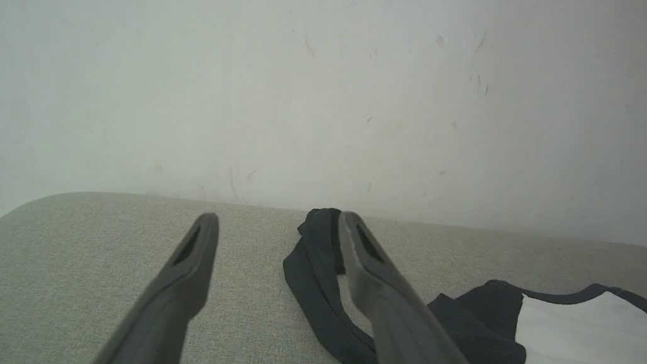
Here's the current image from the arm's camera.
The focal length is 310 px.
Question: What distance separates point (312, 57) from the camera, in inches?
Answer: 19

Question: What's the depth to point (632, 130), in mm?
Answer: 565

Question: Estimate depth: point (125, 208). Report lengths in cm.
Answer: 40

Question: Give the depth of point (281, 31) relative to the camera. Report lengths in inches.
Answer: 18

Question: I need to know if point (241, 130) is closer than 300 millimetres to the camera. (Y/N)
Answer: N.

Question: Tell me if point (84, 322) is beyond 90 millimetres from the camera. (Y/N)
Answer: Y.

